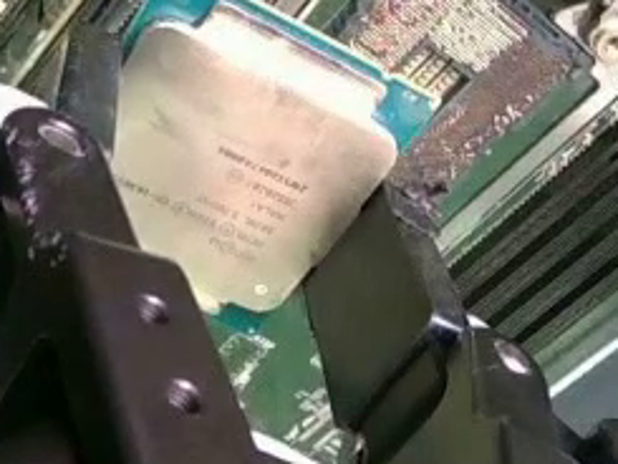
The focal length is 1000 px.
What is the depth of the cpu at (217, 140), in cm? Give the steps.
Real size ≈ 4.2 cm
Endpoints: (117, 80), (351, 220)
Apparent size = √((351 - 117)² + (220 - 80)²) = 273 px
Distance from the camera = focal length · real size / apparent size = 1000 · 4.2 / 273 = 15.4 cm
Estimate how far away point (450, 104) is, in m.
0.219
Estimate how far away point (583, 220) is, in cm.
24.0
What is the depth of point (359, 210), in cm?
15.1
